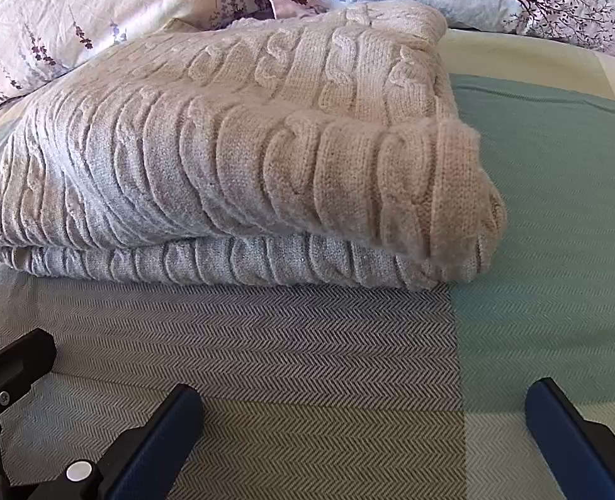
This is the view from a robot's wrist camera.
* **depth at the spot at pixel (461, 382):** 0.114 meters.
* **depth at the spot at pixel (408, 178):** 0.097 meters.
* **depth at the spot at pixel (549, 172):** 0.167 meters.
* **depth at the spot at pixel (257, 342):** 0.132 meters.
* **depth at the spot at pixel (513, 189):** 0.163 meters.
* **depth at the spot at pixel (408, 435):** 0.106 meters.
